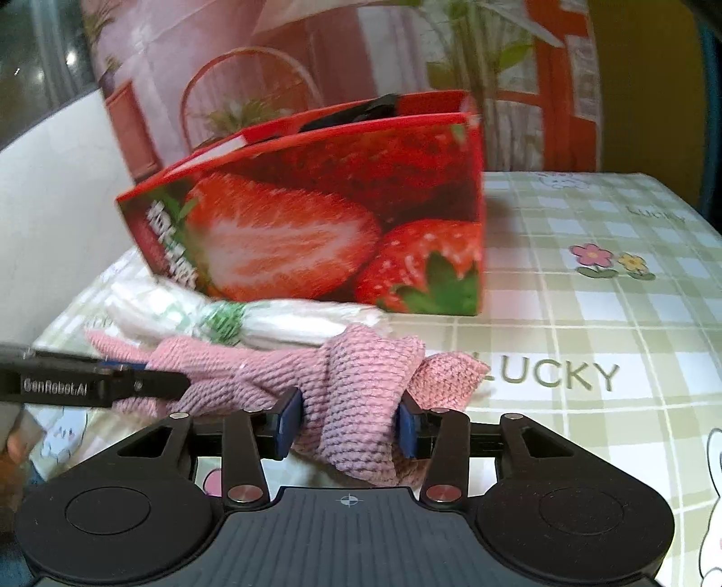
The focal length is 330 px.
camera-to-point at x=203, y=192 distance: 216 mm.
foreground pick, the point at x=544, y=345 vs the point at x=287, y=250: The point at x=544, y=345.
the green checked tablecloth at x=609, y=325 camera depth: 172 mm.
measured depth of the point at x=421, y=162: 159 mm.
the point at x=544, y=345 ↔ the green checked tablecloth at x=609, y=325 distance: 55 mm.
